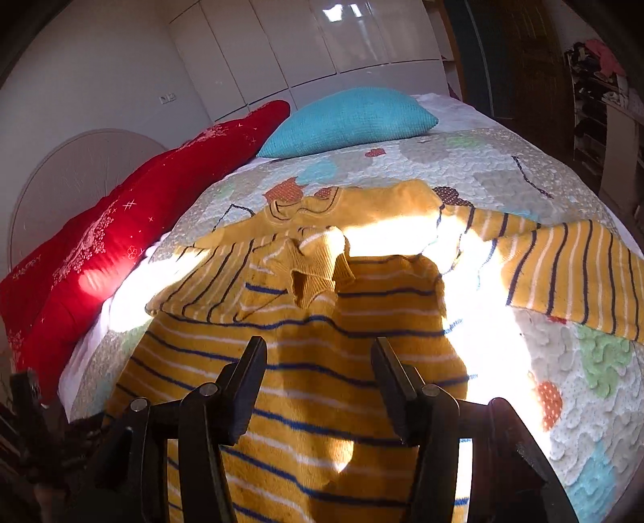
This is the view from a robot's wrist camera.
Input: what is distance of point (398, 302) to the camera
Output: ~0.198 meters.
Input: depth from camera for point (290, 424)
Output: ~0.141 meters.
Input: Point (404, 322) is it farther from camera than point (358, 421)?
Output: Yes.
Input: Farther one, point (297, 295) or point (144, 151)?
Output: Point (144, 151).
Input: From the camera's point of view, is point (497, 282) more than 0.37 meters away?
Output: No.
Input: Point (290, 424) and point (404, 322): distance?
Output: ~0.114 meters.
